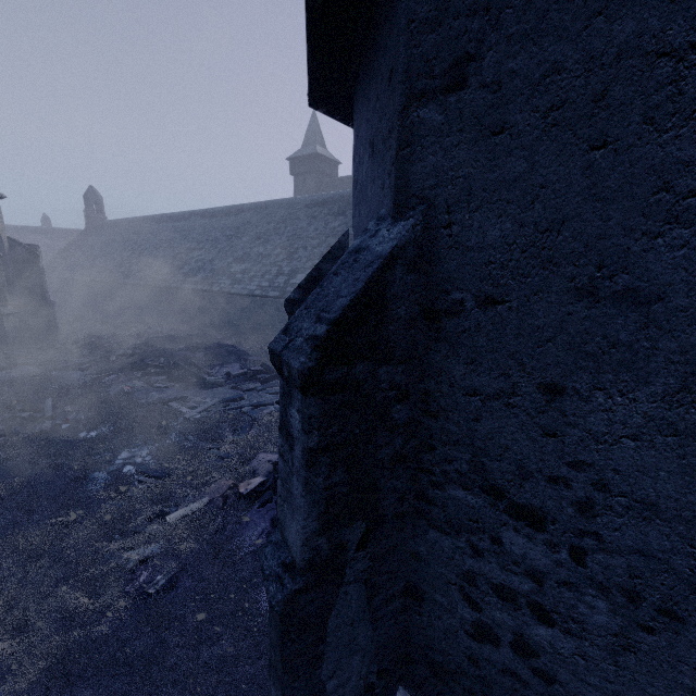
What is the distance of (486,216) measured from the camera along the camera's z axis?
7.73ft

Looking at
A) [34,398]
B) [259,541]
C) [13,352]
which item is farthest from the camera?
[13,352]

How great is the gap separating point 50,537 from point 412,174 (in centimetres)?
754

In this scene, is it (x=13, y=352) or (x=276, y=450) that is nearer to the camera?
(x=276, y=450)

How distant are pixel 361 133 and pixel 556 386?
3.96 meters

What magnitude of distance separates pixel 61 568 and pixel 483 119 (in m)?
7.64

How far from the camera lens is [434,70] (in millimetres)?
2359

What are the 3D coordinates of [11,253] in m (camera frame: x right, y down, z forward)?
(-17.20, -4.81, 17.78)

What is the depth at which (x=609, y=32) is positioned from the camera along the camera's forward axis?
6.06ft

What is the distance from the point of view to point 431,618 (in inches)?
130

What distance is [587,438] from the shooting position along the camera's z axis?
7.47 feet

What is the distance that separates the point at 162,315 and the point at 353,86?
2504 centimetres

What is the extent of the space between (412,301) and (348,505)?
167 cm

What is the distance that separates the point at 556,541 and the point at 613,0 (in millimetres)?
3284

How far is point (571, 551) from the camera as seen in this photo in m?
2.47

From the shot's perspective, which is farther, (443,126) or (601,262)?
(443,126)

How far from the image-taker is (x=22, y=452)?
8086 millimetres

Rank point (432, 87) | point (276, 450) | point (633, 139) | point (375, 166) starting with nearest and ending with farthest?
point (633, 139) → point (432, 87) → point (375, 166) → point (276, 450)

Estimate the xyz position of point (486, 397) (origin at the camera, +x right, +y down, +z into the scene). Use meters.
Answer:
(1.04, 0.37, 2.60)

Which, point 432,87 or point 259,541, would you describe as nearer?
point 432,87

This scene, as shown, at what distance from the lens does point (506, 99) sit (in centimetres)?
216

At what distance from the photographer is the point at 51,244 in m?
49.3

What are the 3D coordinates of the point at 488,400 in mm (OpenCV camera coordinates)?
(1049, 393, 2592)
